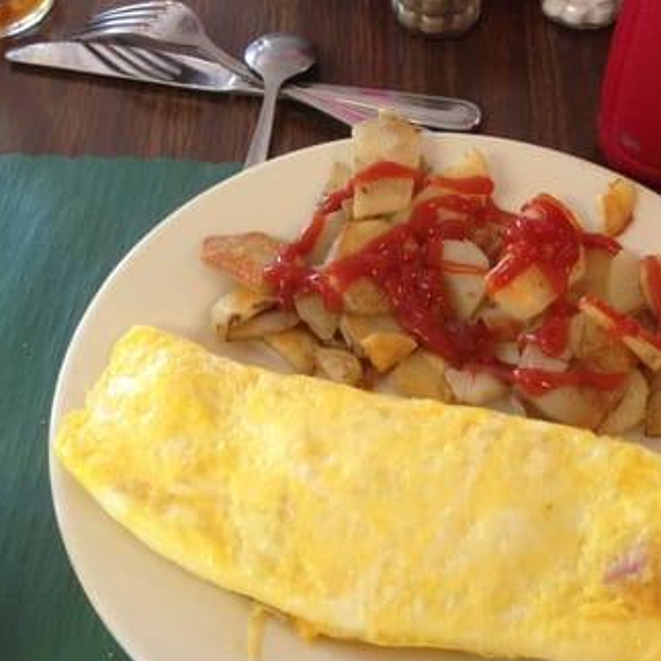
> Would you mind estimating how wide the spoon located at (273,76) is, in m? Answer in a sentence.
Side to side, the width of the spoon located at (273,76) is about 0.03 m.
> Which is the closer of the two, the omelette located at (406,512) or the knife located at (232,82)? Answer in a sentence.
For the omelette located at (406,512) versus the knife located at (232,82), closer to the camera is the omelette.
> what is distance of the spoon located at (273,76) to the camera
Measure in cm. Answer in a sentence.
The spoon located at (273,76) lies at roughly 66 cm from the camera.
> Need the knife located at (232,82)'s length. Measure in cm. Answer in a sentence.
Measured along its longest side, the knife located at (232,82) is about 21 cm.
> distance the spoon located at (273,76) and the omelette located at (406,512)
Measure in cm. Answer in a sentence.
The vector from the spoon located at (273,76) to the omelette located at (406,512) has a length of 26 cm.
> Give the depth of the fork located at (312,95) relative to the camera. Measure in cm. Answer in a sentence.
The distance from the camera to the fork located at (312,95) is 65 cm.
